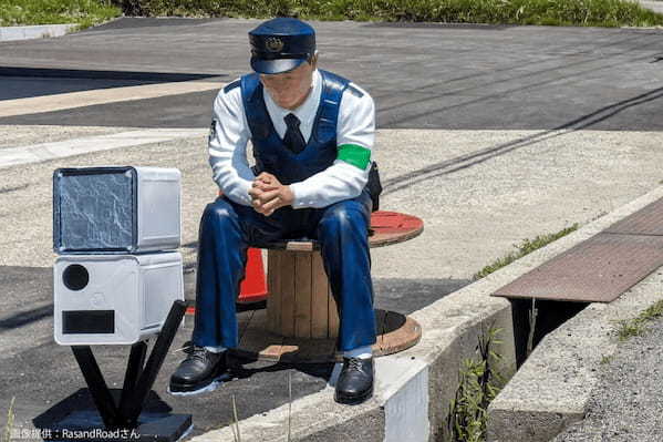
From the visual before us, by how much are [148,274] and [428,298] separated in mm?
3592

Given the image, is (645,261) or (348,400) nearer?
(348,400)

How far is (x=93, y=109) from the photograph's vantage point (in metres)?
20.5

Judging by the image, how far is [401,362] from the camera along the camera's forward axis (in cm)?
710

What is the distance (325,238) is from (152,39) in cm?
2876

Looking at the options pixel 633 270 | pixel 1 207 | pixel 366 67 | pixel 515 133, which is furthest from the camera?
pixel 366 67

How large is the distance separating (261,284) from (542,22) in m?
29.8

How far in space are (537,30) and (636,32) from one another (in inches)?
83.3

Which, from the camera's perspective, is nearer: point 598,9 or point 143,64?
point 143,64

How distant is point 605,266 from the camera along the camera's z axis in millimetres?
9284

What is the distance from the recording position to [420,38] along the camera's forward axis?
112 feet

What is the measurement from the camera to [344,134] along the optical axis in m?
6.95

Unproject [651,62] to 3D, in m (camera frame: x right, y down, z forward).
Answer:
(5.05, -2.50, 27.85)

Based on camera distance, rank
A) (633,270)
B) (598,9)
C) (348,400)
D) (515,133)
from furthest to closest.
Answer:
(598,9) > (515,133) > (633,270) > (348,400)

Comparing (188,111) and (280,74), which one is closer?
(280,74)

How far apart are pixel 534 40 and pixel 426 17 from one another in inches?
256

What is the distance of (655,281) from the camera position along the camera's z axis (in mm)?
8828

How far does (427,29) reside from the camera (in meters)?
36.9

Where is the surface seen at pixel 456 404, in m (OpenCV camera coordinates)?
(0.55, 0.81, 7.79)

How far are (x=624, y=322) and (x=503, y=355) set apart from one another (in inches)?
30.6

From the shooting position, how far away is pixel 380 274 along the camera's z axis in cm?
1007

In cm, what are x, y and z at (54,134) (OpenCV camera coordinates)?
(-276, -86, 1759)

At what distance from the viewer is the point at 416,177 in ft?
46.9
